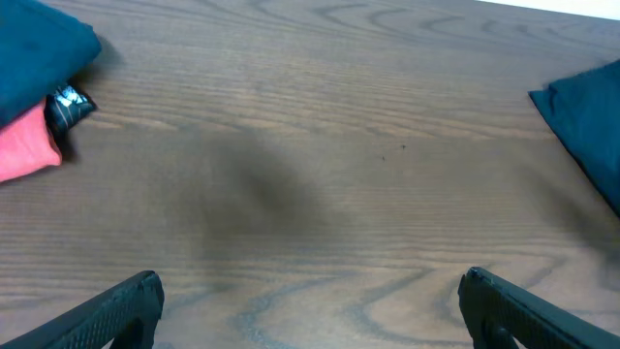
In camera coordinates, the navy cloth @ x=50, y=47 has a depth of 11.9 inches.
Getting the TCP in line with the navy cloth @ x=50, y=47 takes 10.0 inches to the left and 2.0 inches up.
